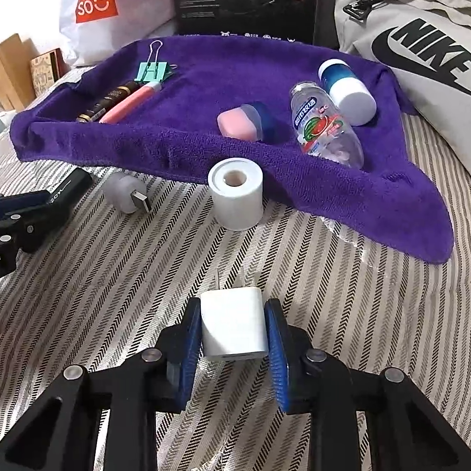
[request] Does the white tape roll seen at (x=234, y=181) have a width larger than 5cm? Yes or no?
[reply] no
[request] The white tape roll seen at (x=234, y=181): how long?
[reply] 4.0cm
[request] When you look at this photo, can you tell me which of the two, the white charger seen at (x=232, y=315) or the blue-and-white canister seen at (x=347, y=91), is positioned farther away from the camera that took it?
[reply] the blue-and-white canister
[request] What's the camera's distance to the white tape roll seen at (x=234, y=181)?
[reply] 13.8cm
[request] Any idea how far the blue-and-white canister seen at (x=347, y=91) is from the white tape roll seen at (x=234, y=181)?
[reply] 12.6cm
